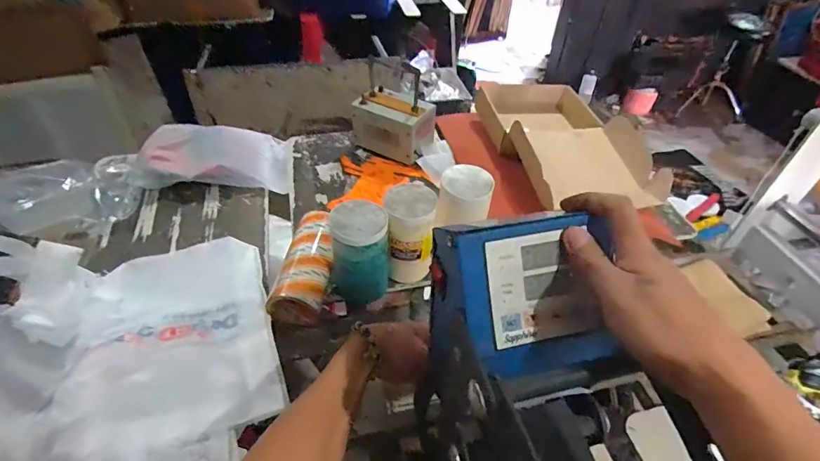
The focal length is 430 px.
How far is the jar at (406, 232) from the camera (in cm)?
77.2
